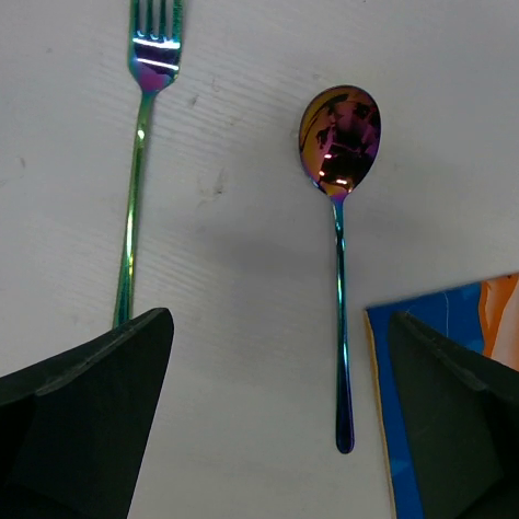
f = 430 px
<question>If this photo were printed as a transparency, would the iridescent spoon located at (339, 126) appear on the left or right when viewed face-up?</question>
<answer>right</answer>
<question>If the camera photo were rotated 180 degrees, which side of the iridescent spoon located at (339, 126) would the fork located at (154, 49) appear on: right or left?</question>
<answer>right</answer>
